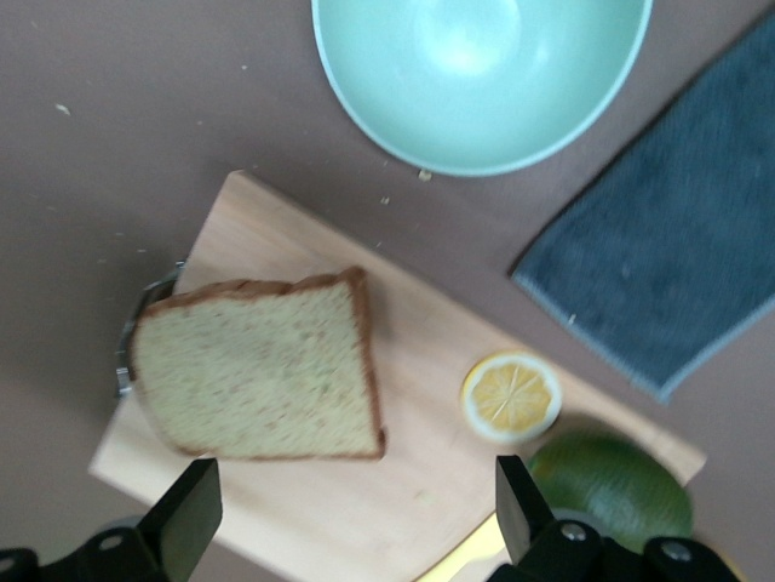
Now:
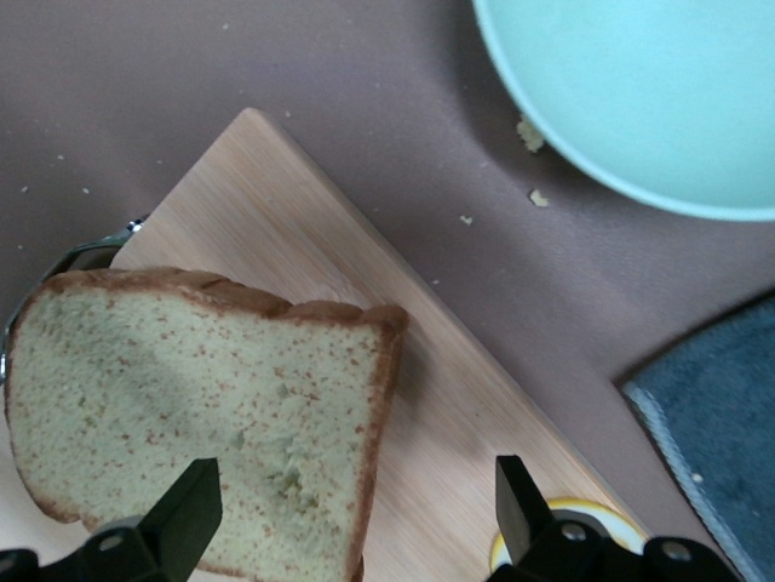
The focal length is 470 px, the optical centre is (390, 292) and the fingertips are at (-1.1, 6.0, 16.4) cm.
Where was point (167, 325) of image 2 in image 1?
[224, 317]
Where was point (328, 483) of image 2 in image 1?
[347, 383]
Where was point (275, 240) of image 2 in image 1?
[271, 248]
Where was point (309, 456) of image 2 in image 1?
[331, 371]
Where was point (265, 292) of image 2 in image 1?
[275, 281]
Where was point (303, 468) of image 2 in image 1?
[329, 378]
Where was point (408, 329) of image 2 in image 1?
[367, 277]
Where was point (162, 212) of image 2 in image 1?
[197, 250]
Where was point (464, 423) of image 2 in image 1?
[419, 326]
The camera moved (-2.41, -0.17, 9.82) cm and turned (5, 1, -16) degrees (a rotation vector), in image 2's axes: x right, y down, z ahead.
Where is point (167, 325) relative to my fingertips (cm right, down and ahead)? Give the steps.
In image 1: (224, 317)
Lens distortion: small
Without the rotation = (224, 317) rotated by (-5, -1, 16) degrees = (208, 310)
Disparity in x = 208 - 167 = 41 px
Pixels from centre = 208 - 390 = -182 px
Depth = (focal length × move right - pixels from centre × move ahead) / disparity = (470 × (-2.41) - (-182) × 9.82) / 41 = (-1132.7 - (-1787.24)) / 41 = 654.54 / 41 = 16.0 cm
Right of the camera = (x - centre x) × depth / focal length = (167 - 390) × 16.0 / 470 = -7.6 cm
Down from the camera = (y - centre y) × depth / focal length = (325 - 292) × 16.0 / 470 = 1.1 cm
Offset = (right, down, depth) - fingertips = (-7.6, 1.1, 16.0) - (-1.1, 6.0, 16.4) = (-6.5, -4.9, -0.4) cm
If I closed now, would that point be between the fingertips? no
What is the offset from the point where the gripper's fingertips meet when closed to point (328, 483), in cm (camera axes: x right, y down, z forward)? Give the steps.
In image 1: (347, 383)
Lens distortion: small
Without the rotation = (347, 383) rotated by (-5, -1, 16) degrees = (308, 409)
Disparity in y = 409 - 483 = -74 px
Pixels from centre = 409 - 292 = 117 px
Depth = (focal length × move down - pixels from centre × move ahead) / disparity = (470 × (-0.17) - 117 × 9.82) / (-74) = (-79.9 - 1148.94) / (-74) = -1228.84 / (-74) = 16.6 cm
Right of the camera = (x - centre x) × depth / focal length = (328 - 390) × 16.6 / 470 = -2.2 cm
Down from the camera = (y - centre y) × depth / focal length = (483 - 292) × 16.6 / 470 = 6.7 cm
Offset = (right, down, depth) - fingertips = (-2.2, 6.7, 16.6) - (-1.1, 6.0, 16.4) = (-1.1, 0.7, 0.2) cm
If I closed now, would that point be between the fingertips? yes
